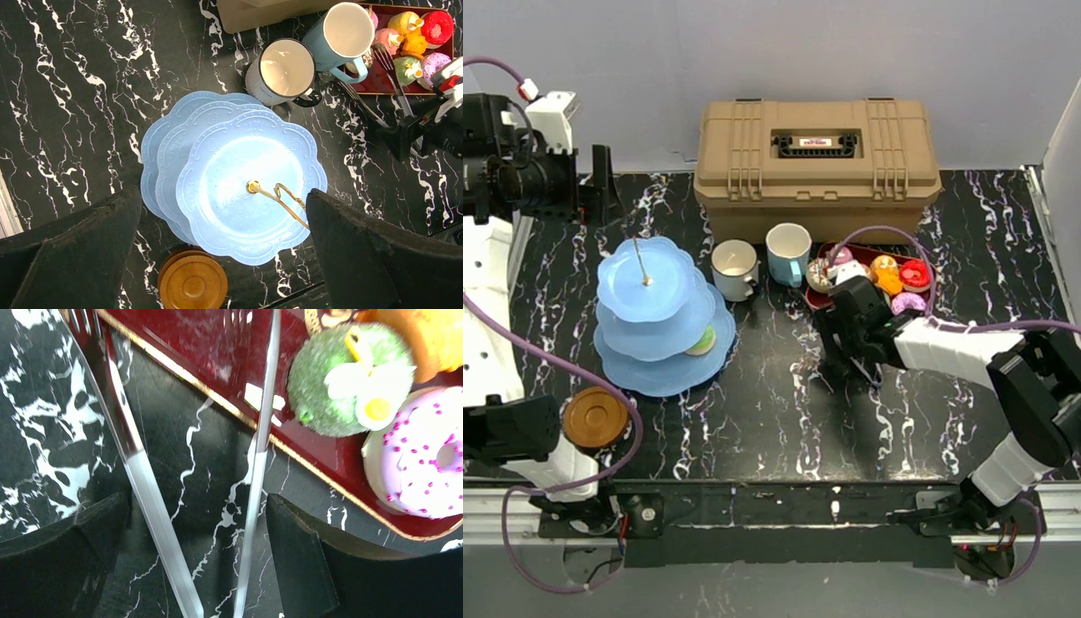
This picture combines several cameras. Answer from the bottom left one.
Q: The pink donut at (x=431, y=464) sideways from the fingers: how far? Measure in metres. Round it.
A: Roughly 0.11 metres to the right.
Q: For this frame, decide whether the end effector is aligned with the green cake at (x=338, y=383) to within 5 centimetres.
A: no
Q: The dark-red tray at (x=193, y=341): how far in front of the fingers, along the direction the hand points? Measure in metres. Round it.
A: 0.05 metres or so.
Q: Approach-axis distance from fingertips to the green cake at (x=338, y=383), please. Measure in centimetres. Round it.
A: 2 centimetres ahead.
